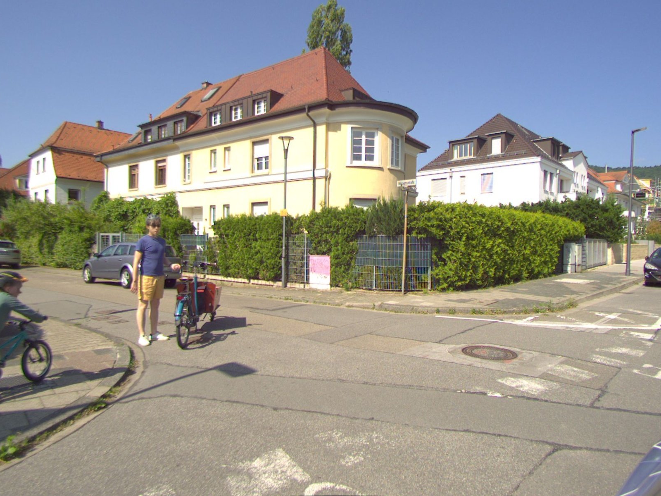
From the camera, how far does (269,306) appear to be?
9.59 meters

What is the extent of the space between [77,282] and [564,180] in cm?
4080

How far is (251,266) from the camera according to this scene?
547 inches

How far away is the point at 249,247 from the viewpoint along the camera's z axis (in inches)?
549

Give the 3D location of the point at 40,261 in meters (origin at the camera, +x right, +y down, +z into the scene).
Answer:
(-17.61, 0.78, 25.25)

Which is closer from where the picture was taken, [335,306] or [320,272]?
[335,306]

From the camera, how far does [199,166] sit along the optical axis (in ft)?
79.2

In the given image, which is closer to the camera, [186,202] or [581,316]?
[581,316]

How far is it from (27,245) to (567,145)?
156 feet

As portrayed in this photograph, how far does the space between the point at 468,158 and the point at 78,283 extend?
109 feet

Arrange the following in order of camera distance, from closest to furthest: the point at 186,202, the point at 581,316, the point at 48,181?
the point at 581,316 < the point at 186,202 < the point at 48,181

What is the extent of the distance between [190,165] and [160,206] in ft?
10.3

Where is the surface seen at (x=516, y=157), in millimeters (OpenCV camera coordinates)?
(15830, -7431, 34545)

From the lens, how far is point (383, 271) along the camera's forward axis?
11081mm

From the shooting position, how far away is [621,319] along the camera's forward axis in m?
7.84

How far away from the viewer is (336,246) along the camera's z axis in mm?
11839

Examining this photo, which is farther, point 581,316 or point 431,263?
point 431,263

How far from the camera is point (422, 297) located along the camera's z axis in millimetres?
10053

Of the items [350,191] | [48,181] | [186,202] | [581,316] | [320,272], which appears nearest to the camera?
[581,316]

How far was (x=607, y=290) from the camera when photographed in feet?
40.6

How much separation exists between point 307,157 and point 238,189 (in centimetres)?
493

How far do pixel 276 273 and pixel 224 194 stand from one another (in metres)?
10.8

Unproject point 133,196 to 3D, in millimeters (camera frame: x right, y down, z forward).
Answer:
(-13679, -3437, 28710)
